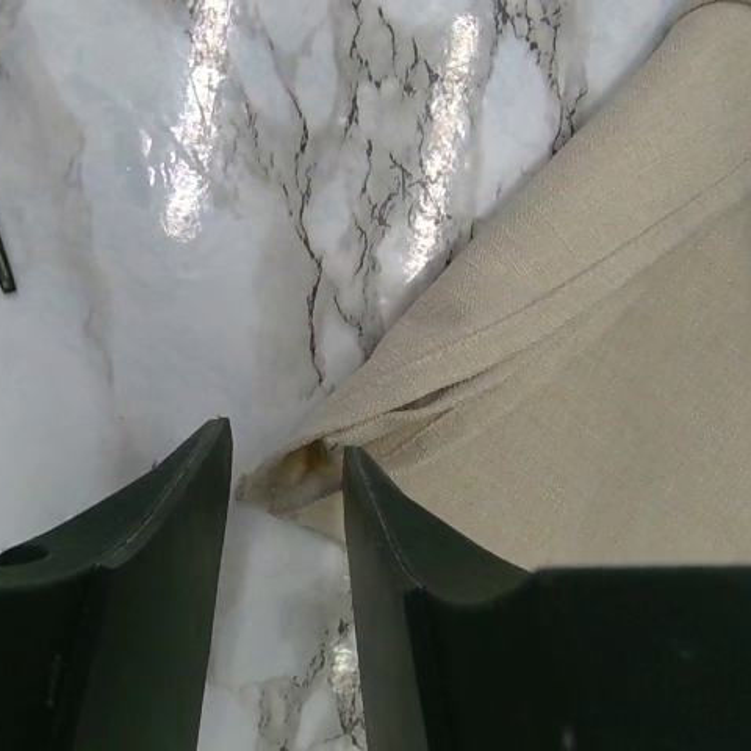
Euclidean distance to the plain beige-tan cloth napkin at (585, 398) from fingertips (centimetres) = 11.6
